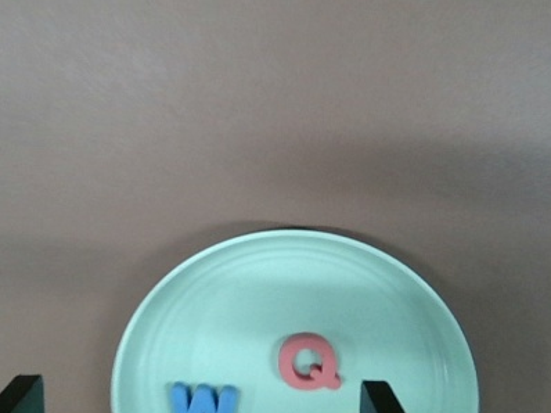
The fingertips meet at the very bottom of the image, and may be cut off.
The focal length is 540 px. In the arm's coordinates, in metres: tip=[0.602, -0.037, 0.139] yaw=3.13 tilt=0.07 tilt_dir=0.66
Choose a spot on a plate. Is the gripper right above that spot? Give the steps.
Plate: at (247, 309)
Spot straight below the gripper: (233, 279)
Error right in the image ≈ 0.007 m
Error up in the image ≈ -0.019 m
Image right, in the arm's axes = (cos(yaw), sin(yaw)) = (cos(3.13), sin(3.13)) = (-1.000, 0.012)
Image up, in the arm's axes = (-sin(yaw), cos(yaw)) = (-0.012, -1.000)
Move = error right × image right + error up × image up = 0.007 × (-1.000, 0.012) + (-0.019) × (-0.012, -1.000) = (-0.007, 0.019) m
Goal = tip + move = (0.602, -0.037) + (-0.007, 0.019) = (0.595, -0.018) m
Length of the move = √((-0.007)² + 0.019²) = 0.02025 m
Lined up (within 0.02 m)? 0.02025 ≥ 0.02, so no
